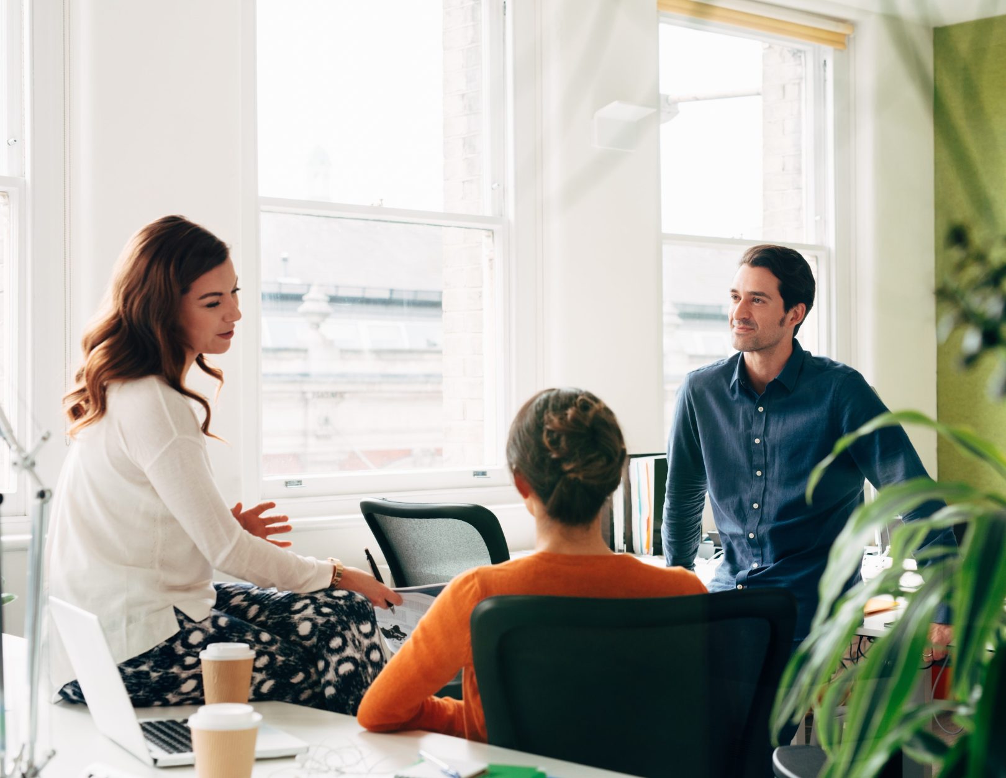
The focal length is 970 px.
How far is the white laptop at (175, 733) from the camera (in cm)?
123.8
